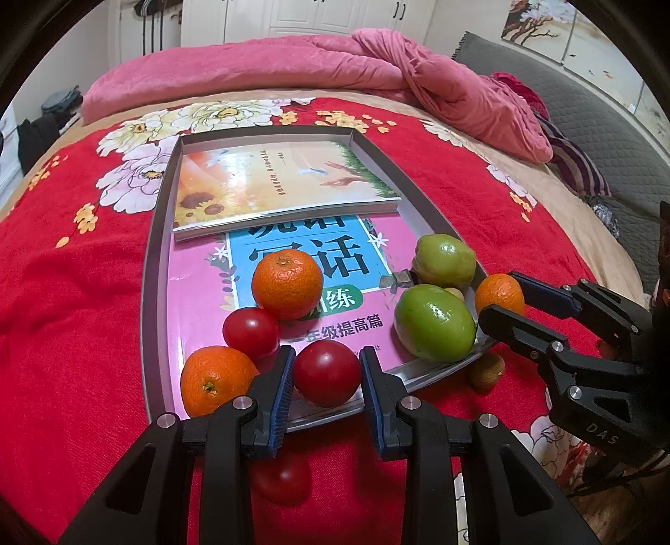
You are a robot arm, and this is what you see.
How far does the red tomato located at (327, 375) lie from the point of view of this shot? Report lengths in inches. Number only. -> 4.0
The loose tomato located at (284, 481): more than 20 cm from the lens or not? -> no
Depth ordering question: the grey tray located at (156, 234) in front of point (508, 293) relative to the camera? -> no
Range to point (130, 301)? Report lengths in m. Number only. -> 0.139
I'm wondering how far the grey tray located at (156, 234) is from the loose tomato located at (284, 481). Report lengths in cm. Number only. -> 16.8
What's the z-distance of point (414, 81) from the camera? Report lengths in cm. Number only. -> 51.9
